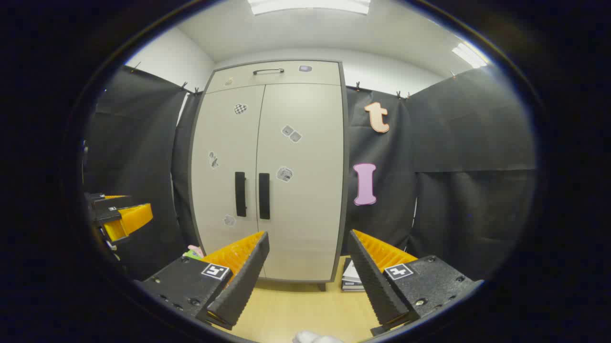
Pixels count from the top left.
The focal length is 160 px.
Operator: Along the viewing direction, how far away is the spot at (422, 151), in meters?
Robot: 0.904 meters
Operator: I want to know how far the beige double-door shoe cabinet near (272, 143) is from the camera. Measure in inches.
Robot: 16.8 inches
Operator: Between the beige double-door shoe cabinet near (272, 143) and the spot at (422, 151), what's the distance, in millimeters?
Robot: 1079 millimeters
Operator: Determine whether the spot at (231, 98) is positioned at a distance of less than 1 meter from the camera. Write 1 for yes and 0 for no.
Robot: 1
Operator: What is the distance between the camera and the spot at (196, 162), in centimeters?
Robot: 42.2 centimeters
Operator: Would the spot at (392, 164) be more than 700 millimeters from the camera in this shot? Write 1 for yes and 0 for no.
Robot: 1
